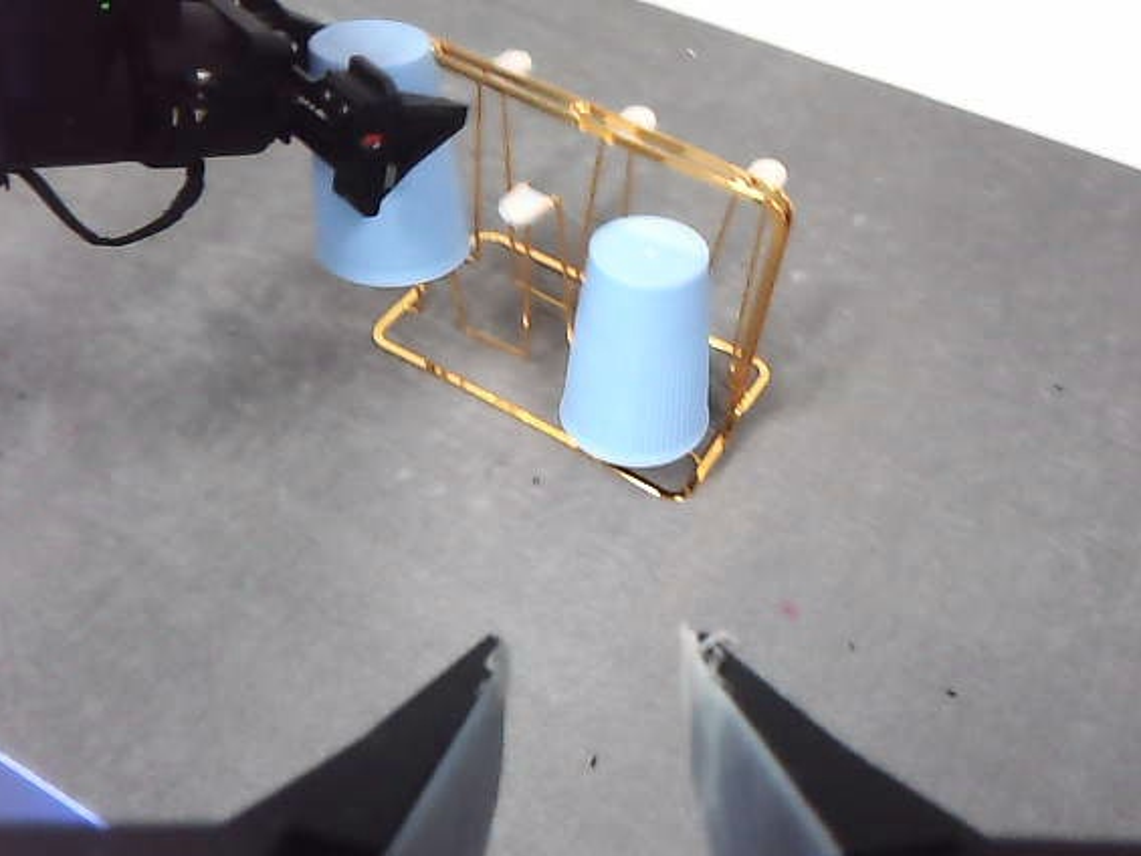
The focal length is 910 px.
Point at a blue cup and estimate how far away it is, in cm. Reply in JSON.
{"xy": [633, 408], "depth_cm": 45.3}
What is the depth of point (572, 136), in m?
0.71
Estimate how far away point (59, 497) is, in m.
0.49
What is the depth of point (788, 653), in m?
0.47
